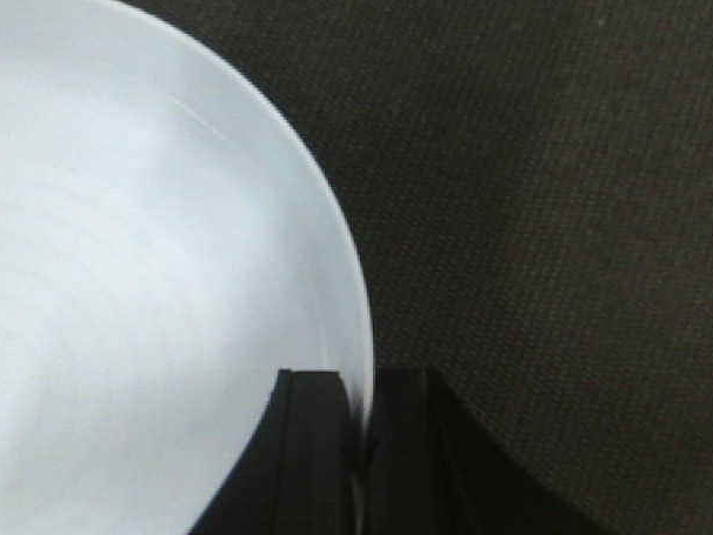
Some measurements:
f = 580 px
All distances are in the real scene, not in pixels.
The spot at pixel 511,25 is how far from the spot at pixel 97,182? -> 114 millimeters
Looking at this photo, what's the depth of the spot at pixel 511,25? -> 156 millimeters
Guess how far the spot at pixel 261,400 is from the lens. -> 132 millimeters
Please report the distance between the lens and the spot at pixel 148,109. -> 134 millimeters
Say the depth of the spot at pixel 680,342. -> 148 millimeters
